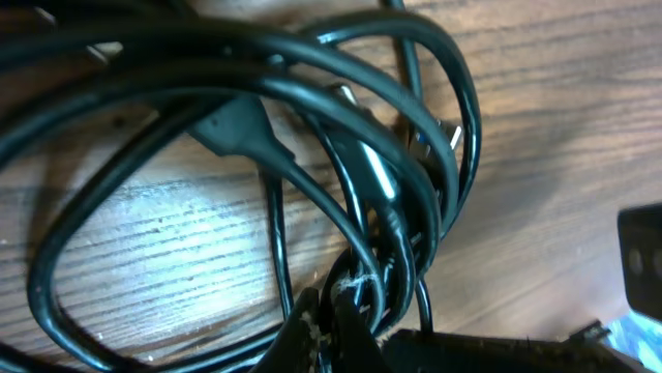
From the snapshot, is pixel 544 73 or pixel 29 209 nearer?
pixel 29 209

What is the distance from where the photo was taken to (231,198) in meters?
0.094

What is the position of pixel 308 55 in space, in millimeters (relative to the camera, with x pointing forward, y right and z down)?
(68, -5, -27)

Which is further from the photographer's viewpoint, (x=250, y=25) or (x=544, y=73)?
(x=544, y=73)

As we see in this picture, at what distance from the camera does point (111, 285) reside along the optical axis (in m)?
0.094

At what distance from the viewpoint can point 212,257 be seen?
103mm

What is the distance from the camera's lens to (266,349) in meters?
0.136

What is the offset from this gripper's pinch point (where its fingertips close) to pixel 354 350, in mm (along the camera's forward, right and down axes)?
(-34, 5, -4)

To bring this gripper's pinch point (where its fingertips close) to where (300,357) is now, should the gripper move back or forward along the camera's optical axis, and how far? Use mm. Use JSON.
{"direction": "back", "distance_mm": 36}

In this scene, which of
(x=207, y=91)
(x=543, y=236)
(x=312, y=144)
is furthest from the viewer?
(x=543, y=236)

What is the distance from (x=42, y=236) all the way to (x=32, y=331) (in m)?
0.034

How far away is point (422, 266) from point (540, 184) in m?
0.089

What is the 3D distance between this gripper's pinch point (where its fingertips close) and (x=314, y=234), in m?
0.028

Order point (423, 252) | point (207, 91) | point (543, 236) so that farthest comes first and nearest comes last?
point (543, 236) → point (423, 252) → point (207, 91)

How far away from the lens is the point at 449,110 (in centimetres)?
10.9

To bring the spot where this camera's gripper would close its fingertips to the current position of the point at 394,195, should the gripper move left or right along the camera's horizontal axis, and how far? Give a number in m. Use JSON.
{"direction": "right", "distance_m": 0.018}

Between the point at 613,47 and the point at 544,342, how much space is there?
0.383ft

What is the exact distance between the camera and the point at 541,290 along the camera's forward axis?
10.56 inches

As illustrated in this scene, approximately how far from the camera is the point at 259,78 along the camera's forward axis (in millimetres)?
63

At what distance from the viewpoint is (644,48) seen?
13.6 cm

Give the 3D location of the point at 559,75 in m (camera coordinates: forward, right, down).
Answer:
(0.123, 0.083, -0.041)

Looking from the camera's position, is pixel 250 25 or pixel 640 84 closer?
pixel 250 25

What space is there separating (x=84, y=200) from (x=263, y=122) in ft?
0.141

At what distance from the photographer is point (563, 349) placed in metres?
0.124

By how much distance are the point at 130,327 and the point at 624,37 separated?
0.666 feet

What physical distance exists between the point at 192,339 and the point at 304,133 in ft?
0.288

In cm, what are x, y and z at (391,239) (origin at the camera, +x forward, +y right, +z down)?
(10.4, 1.8, 1.6)
